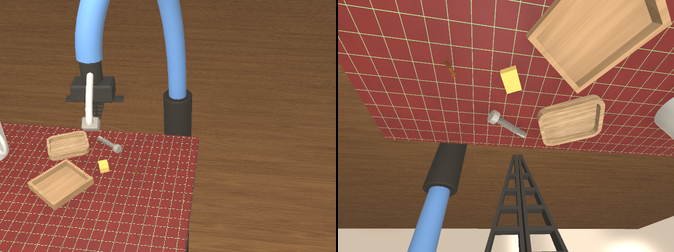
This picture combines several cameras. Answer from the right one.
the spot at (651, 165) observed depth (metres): 1.974
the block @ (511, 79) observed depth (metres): 0.199
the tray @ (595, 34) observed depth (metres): 0.176
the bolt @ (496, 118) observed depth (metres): 0.236
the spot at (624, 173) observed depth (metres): 2.096
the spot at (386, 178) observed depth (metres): 2.003
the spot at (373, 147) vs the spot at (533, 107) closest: spot at (533, 107)
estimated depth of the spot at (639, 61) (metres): 0.201
